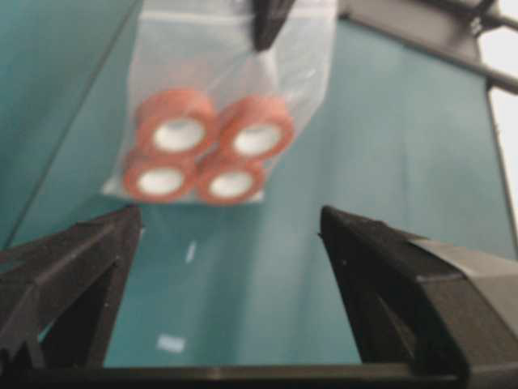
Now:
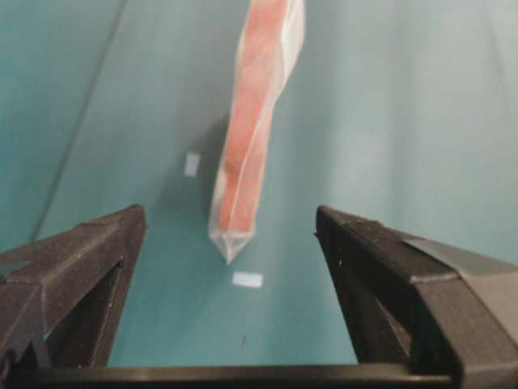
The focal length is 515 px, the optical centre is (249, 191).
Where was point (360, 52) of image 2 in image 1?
[299, 152]
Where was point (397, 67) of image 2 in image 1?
[328, 171]
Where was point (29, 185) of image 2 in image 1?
out of view
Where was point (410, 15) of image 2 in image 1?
[345, 127]
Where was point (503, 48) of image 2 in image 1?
[416, 167]
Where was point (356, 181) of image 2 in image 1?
[278, 267]
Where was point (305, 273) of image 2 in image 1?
[223, 342]
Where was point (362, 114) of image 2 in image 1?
[292, 208]
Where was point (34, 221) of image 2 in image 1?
out of view
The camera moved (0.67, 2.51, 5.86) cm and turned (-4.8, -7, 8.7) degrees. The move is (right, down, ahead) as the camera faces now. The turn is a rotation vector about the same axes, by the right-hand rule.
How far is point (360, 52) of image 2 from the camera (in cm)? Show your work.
Match in image 1: (299, 152)
Lens distortion: small
With the camera's turn undone = (299, 152) rotated by (4.8, 7, -8.7) degrees = (354, 95)
Parallax in y = 95 - 52 = 43 px
Pixels from centre = 95 - 191 = -96 px
Depth = (focal length * move down - pixels from centre * move ahead) / parallax = (515 * 2.51 - (-96) * 5.86) / 43 = (1292.65 - (-562.56)) / 43 = 1855.21 / 43 = 43.1 cm
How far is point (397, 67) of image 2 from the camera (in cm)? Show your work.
Match in image 1: (328, 171)
Lens distortion: small
With the camera's turn undone = (328, 171) rotated by (4.8, 7, -8.7) degrees = (387, 109)
Parallax in y = 109 - 67 = 42 px
Pixels from centre = 109 - 191 = -82 px
Depth = (focal length * move down - pixels from centre * move ahead) / parallax = (515 * 2.51 - (-82) * 5.86) / 42 = (1292.65 - (-480.52)) / 42 = 1773.17 / 42 = 42.2 cm
